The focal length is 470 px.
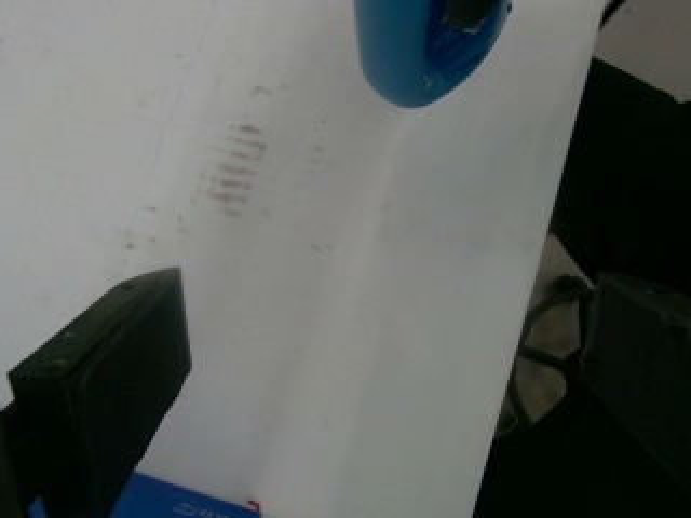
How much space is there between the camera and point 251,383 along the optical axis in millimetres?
334

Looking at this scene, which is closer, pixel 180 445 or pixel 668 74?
pixel 180 445

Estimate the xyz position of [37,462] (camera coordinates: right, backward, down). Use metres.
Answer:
(-0.042, -0.063, 0.028)

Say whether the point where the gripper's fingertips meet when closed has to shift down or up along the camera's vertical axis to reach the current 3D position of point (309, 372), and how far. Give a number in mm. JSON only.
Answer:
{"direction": "down", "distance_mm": 74}

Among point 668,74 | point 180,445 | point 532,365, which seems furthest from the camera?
point 668,74

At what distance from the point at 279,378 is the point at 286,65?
241 mm

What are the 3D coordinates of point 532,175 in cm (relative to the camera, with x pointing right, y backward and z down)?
(14.4, -36.3, -6.4)

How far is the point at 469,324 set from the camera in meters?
0.346

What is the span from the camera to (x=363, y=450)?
1.084ft

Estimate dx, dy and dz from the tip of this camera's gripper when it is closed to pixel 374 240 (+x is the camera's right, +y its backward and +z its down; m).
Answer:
(0.014, -0.238, -0.021)

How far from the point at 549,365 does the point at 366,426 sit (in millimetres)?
729

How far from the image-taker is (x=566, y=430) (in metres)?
0.423

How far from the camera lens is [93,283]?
341mm

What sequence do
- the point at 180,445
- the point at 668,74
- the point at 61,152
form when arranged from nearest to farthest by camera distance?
the point at 180,445
the point at 61,152
the point at 668,74

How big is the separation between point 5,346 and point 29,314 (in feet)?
0.092

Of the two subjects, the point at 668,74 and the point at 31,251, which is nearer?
the point at 31,251

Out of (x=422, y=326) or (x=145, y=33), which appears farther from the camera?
(x=145, y=33)

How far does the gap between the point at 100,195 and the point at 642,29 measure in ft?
4.306

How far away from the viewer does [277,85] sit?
0.367m

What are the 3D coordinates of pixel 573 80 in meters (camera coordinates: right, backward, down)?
(0.182, -0.375, -0.142)

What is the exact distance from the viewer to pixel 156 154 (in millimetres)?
356

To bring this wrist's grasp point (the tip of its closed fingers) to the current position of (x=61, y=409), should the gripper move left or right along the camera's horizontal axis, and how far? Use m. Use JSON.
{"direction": "left", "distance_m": 0.045}

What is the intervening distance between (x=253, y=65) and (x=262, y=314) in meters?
0.195

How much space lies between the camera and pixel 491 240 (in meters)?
0.355

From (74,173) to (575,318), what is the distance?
0.978 meters

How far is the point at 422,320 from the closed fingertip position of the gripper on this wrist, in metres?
0.239

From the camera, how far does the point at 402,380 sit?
33.8 centimetres
